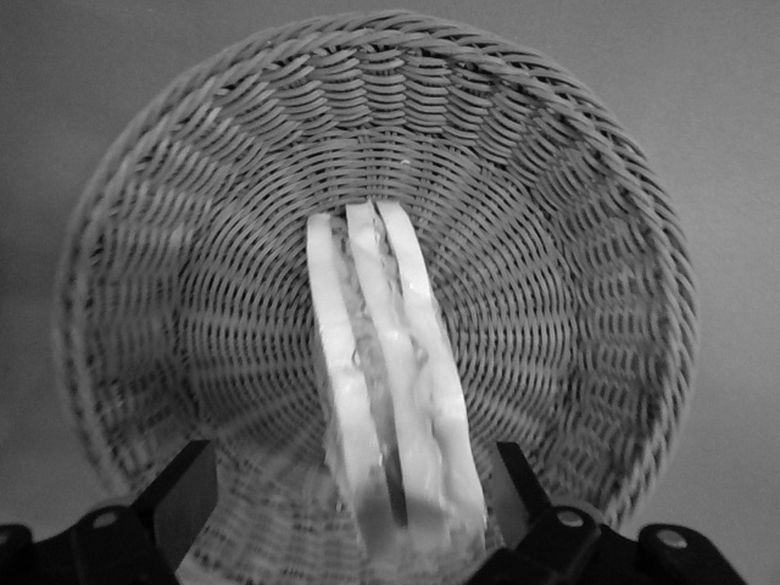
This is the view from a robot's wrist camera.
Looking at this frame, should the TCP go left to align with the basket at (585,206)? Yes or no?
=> no
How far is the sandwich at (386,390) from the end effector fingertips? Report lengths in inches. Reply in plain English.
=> 0.9 in from the fingertips.
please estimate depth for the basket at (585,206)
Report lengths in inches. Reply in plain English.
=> It's roughly 8.8 in from the lens.
